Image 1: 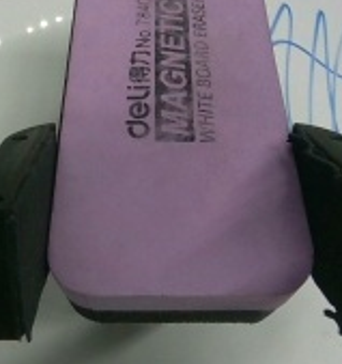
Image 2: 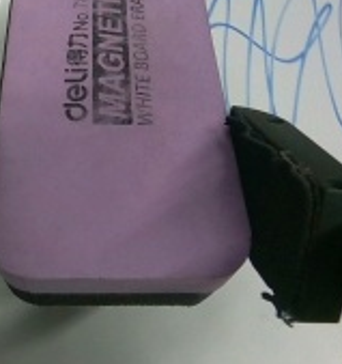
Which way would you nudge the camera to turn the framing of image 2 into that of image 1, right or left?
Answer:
left
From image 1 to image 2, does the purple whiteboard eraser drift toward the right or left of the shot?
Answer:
left
